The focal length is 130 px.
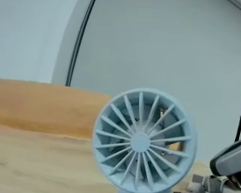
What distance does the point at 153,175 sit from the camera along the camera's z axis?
0.218 ft

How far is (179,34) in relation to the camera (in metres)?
1.07

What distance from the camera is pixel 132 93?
0.265ft

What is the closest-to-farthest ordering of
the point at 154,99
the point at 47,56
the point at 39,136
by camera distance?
the point at 154,99
the point at 39,136
the point at 47,56

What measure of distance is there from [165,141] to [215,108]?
126.8 cm

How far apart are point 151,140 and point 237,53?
1709mm

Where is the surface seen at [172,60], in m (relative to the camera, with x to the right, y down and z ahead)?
(0.406, -0.304, 1.037)

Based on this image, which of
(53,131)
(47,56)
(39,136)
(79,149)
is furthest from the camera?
(47,56)

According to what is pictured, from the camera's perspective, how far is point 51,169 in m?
0.31

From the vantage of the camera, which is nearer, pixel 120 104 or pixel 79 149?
pixel 120 104

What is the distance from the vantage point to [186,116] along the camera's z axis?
6.9 cm

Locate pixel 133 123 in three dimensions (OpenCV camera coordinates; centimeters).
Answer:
(0.8, 1.6, 7.6)

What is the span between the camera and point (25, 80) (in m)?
0.73

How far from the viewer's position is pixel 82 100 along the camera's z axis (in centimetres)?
73.9

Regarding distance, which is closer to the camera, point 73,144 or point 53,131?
point 73,144

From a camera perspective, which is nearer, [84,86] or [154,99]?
[154,99]

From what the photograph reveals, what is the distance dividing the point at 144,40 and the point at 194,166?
95.4 centimetres

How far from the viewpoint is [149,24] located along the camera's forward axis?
3.485ft

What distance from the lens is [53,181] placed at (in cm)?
25.4

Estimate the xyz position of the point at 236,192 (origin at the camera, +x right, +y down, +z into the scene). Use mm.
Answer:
(296, 232, 197)

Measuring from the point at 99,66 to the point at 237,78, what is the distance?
52.86 inches

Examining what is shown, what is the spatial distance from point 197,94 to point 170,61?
0.36m

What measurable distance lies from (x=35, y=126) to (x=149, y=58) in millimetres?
895
